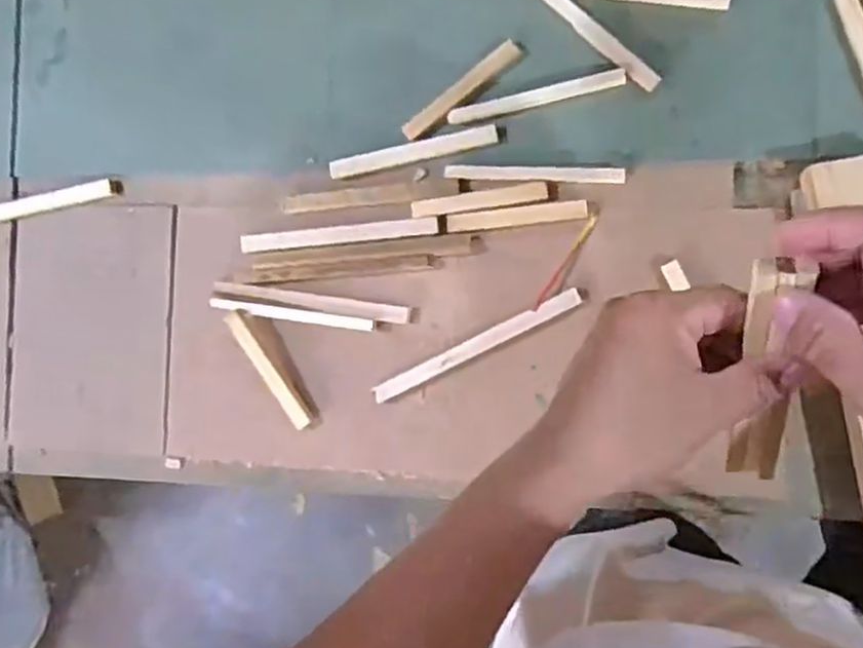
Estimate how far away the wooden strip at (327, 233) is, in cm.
59.7
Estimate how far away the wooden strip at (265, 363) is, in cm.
60.1
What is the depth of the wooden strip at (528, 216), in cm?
57.7
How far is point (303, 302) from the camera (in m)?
0.603
